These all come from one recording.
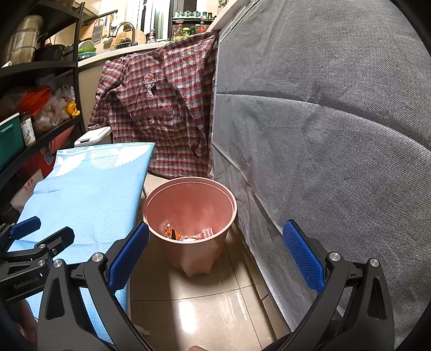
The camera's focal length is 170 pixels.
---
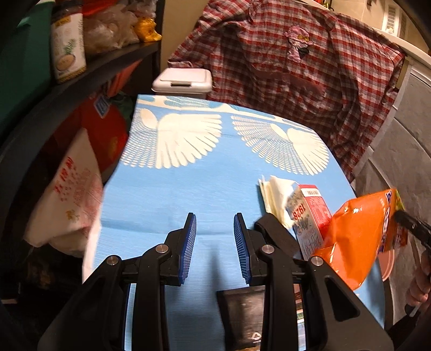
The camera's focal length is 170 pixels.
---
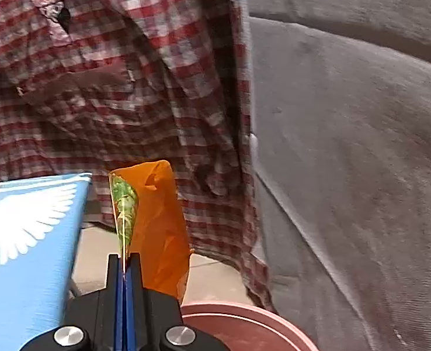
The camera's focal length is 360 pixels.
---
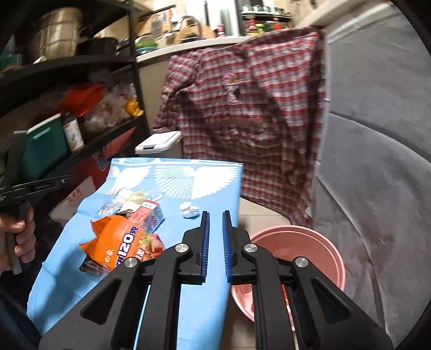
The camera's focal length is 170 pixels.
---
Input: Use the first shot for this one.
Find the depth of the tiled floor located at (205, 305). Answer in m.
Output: ~0.412 metres
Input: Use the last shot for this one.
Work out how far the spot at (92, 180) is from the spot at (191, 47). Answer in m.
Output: ~0.787 metres
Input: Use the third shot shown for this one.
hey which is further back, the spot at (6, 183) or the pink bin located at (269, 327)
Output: The spot at (6, 183)
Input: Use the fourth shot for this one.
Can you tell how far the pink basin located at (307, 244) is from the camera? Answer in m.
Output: ~0.339 metres
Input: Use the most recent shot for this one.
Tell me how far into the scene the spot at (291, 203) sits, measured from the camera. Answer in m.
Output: ~0.673 metres
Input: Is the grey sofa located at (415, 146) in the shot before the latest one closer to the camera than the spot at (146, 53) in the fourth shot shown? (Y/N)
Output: Y
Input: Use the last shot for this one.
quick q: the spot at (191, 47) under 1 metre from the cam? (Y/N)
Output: Y
